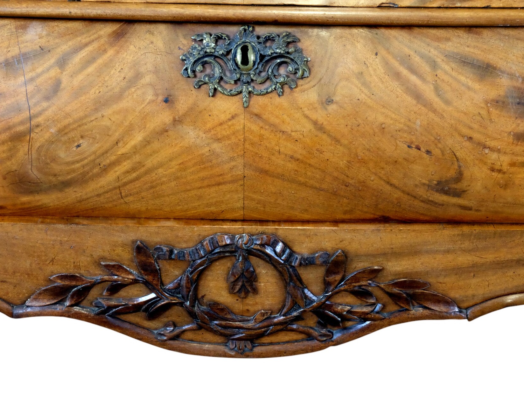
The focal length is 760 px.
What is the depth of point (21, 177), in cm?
75.8
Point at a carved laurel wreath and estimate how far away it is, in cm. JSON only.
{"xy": [242, 285], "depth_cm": 79.5}
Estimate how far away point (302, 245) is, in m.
0.779
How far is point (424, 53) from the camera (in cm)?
72.0
